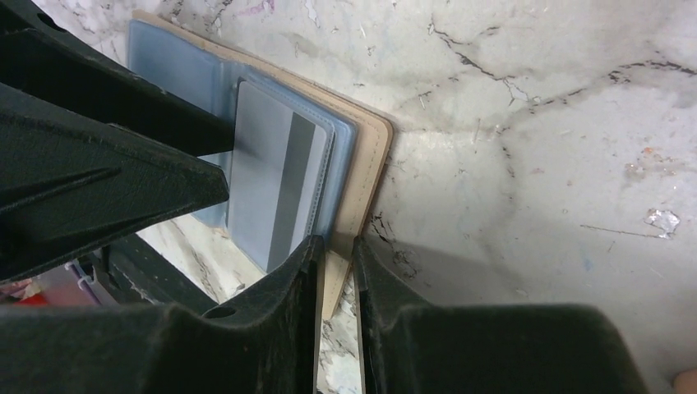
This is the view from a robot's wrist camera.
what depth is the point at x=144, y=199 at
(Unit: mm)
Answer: 124 mm
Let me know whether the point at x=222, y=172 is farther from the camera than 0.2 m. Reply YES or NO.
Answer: NO
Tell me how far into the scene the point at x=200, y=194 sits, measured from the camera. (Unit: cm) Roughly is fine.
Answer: 13 cm
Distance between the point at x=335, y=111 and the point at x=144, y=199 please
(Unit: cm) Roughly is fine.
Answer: 8 cm
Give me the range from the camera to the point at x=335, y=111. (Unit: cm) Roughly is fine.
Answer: 14 cm
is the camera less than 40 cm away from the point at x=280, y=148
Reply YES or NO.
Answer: YES
